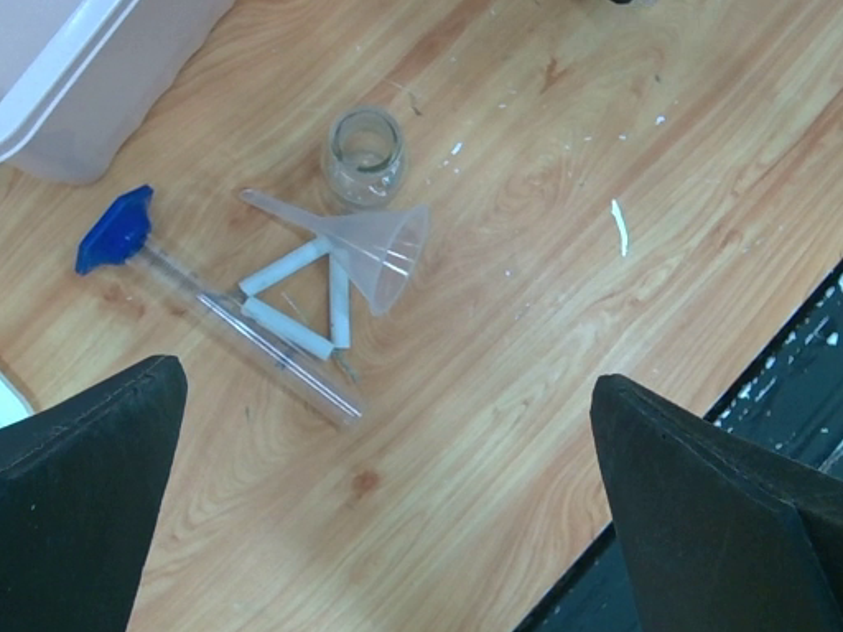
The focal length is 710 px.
The side of the gripper that the long capped tube @ [237, 328] is on is the left.
Looking down the gripper's axis, the fingertips are behind the pink bin @ [155, 45] by 224 millimeters.
The funnel @ [377, 242] lies ahead of the gripper tips, along the gripper axis, by 193 millimeters.
With respect to the fingers, the pink bin @ [155, 45] is located on the left.
The TCP must translate sideways to align with the funnel @ [377, 242], by 9 millimeters to the left.
In the gripper's forward direction, the gap from the tips to the long capped tube @ [237, 328] measures 152 millimeters.
